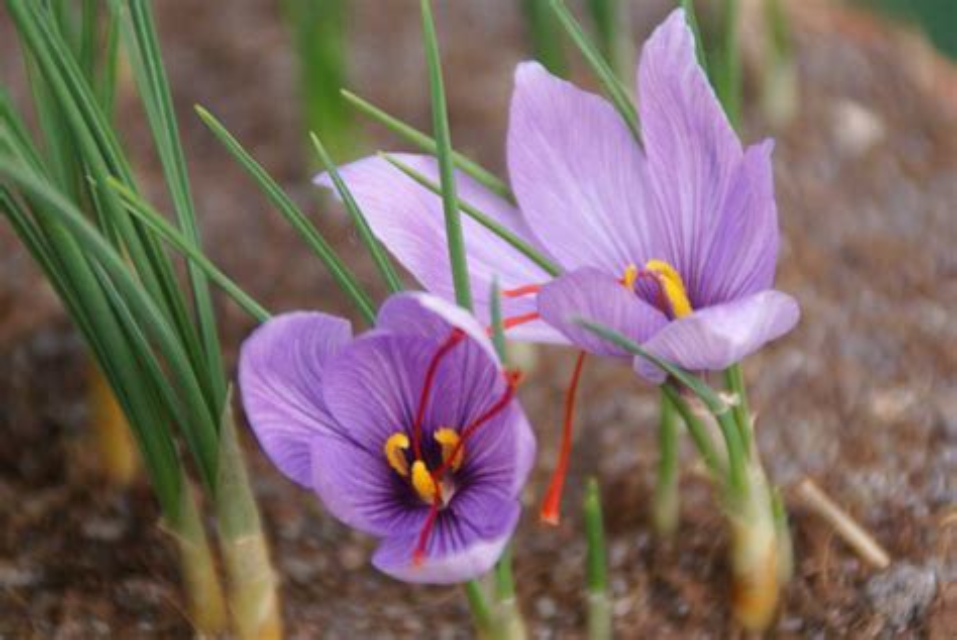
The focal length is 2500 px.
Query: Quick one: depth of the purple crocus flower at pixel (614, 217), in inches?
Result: 12.4 inches.
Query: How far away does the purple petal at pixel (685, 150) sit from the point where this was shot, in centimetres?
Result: 30.4 centimetres.
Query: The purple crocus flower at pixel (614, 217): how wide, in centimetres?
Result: 5.7 centimetres.
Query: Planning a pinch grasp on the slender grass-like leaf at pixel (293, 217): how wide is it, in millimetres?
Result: 2 millimetres.
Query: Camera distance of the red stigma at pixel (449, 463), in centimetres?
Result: 30.0 centimetres.
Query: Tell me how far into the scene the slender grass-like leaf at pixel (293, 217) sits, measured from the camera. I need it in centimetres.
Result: 31.0 centimetres.
